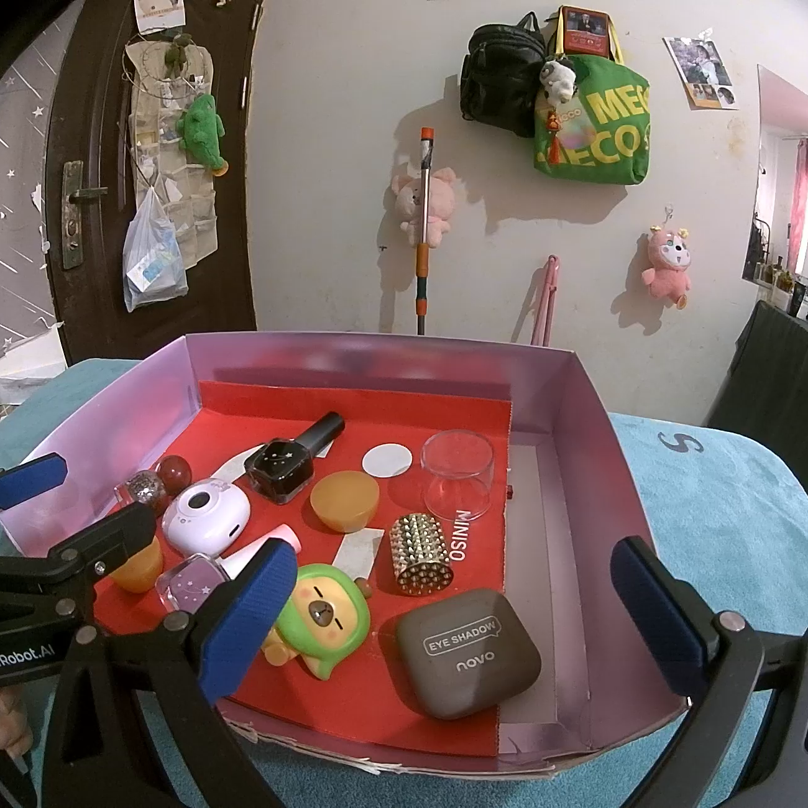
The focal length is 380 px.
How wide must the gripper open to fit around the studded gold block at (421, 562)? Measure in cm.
2.3 cm
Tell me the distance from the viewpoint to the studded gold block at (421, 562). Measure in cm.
14.9 cm
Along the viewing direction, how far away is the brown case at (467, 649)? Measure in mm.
122 mm
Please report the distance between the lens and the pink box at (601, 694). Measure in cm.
11.3 cm
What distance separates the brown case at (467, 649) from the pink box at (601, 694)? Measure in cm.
5.7 cm
